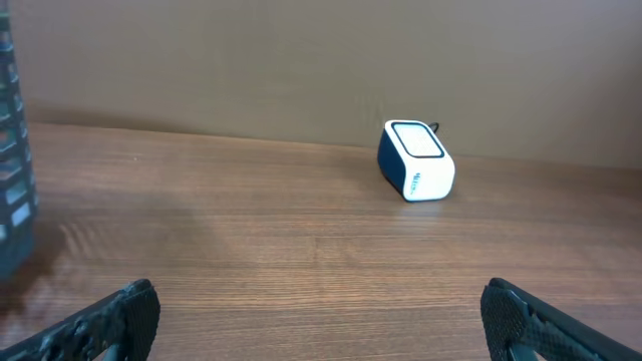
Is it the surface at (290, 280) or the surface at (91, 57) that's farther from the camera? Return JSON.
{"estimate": "surface at (91, 57)"}
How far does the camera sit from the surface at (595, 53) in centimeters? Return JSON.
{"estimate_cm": 62.7}
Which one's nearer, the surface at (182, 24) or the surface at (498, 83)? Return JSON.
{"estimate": "surface at (182, 24)"}
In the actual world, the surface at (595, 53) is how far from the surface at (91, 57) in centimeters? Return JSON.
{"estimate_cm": 91.1}
